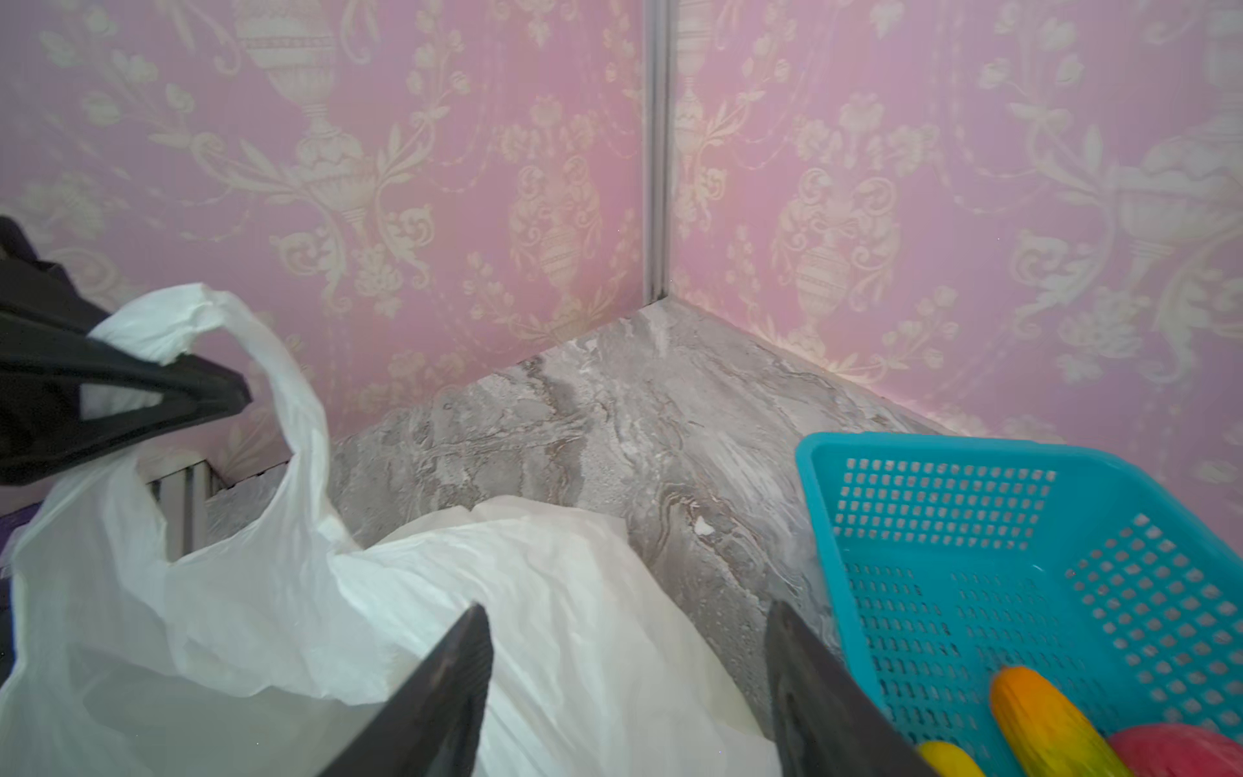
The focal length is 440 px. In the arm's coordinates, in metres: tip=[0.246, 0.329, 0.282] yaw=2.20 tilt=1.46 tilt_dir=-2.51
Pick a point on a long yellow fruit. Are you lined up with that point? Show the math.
Long yellow fruit: pixel (1055, 740)
Where the gripper would land if lowered straight down: below the image
Offset right in the image ≈ 0.250 m
Offset up in the image ≈ 0.052 m
Image right, in the arm's axes = (cos(yaw), sin(yaw)) = (cos(2.20), sin(2.20)) = (-0.589, 0.808)
Image up, in the arm's axes = (-sin(yaw), cos(yaw)) = (-0.808, -0.589)
Move = offset right * image right + offset up * image up = 0.250 * (-0.589, 0.808) + 0.052 * (-0.808, -0.589) = (-0.189, 0.171) m
New position = tip + move = (0.246, 0.329) + (-0.189, 0.171) = (0.057, 0.500) m
Length of the move = sqrt((-0.189)^2 + 0.171^2) = 0.255 m
Lined up (within 0.02 m)? 0.255 >= 0.02, so no
